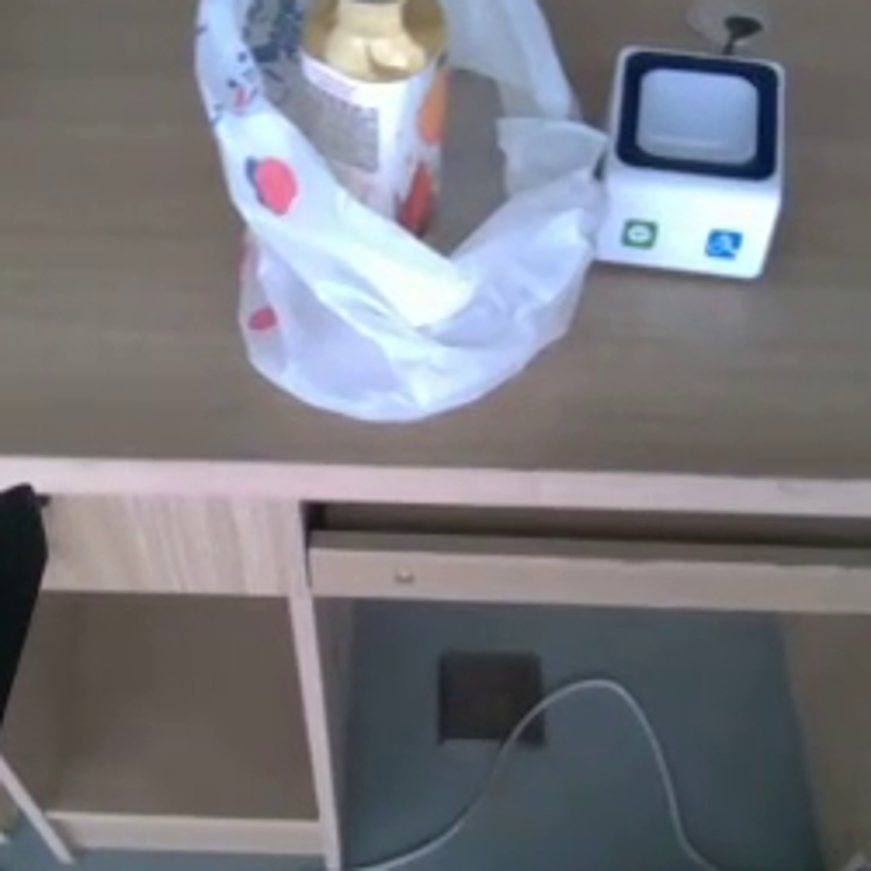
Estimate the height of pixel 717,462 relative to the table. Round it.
Its height is 0 in.

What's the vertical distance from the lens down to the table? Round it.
It's 17 in up.

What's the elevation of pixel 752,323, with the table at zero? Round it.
Its height is 0 in.

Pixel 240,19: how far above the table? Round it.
Its height is 6 in.

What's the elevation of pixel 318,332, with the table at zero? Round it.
It's 2 in up.

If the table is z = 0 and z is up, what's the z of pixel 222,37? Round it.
Its height is 5 in.

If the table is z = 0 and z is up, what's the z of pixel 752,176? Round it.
Its height is 2 in.

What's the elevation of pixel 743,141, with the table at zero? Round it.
It's 2 in up.

